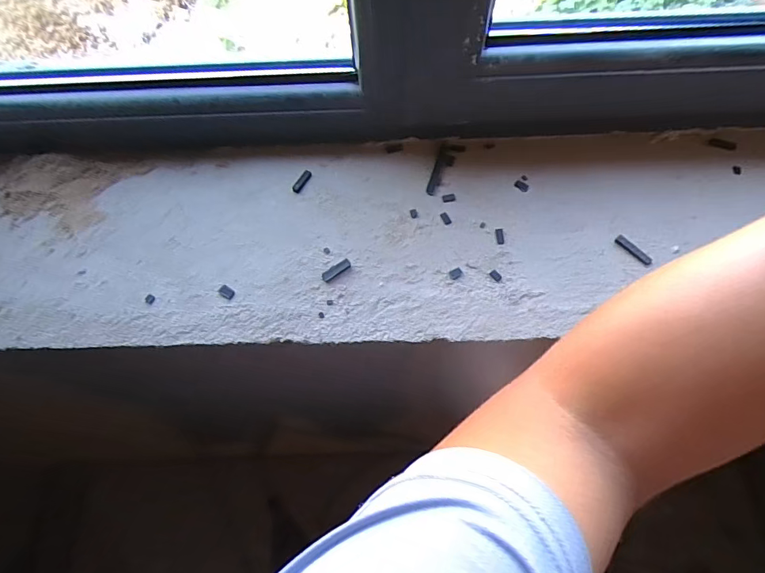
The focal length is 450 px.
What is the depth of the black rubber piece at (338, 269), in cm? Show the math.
Endpoints: (322, 280), (349, 261)
Actual size ≈ 3.3 cm
Apparent size = √((349 - 322)² + (280 - 261)²) = 33 px
Depth = focal length · actual size / apparent size = 450 · 3.3 / 33 = 45.0 cm
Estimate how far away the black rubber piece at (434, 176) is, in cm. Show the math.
Endpoints: (442, 158), (429, 195)
Actual size ≈ 4.3 cm
Apparent size = √((442 - 429)² + (195 - 158)²) = 39 px
Depth = focal length · actual size / apparent size = 450 · 4.3 / 39 = 49.6 cm
